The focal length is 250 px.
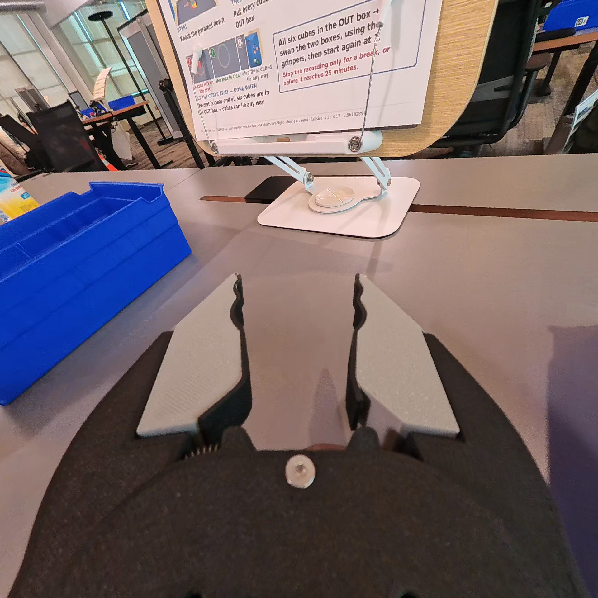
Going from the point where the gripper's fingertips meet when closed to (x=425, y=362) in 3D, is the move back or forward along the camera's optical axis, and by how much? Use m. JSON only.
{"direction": "back", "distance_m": 0.074}

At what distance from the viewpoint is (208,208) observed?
1.652 feet

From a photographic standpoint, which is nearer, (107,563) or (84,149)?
(107,563)

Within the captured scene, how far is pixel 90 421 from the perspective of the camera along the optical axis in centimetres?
6.2

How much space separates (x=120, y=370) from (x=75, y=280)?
11.1 cm

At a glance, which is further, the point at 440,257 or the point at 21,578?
the point at 440,257

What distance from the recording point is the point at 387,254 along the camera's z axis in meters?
0.292

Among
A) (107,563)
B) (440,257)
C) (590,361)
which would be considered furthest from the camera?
(440,257)

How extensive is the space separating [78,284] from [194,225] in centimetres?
22.5

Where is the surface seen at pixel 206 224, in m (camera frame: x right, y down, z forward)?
(-0.167, -0.136, 0.454)

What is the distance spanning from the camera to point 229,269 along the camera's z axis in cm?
34.0

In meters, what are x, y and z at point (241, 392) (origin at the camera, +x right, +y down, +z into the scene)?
(-0.016, 0.026, 0.071)

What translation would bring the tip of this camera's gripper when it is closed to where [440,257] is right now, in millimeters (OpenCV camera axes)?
(153, -30, 117)

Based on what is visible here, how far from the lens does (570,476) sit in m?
0.136

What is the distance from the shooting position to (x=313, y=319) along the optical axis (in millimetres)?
249

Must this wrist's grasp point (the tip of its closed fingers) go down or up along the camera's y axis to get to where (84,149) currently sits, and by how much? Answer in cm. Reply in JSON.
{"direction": "up", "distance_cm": 100.4}

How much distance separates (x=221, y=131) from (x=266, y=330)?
249 mm

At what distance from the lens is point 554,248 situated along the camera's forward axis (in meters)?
0.245

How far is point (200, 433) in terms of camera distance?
0.062 metres

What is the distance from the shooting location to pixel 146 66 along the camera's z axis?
0.835 meters

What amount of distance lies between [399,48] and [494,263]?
20.0 cm

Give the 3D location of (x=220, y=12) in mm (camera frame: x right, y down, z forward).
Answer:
(-75, -271, 237)

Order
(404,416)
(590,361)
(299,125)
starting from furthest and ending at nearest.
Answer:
(299,125) > (590,361) > (404,416)

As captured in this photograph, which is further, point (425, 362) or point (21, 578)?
point (425, 362)

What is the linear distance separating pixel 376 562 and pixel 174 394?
0.186 ft

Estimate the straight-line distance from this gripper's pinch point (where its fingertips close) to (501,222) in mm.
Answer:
277

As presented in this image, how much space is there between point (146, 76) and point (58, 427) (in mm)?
1128
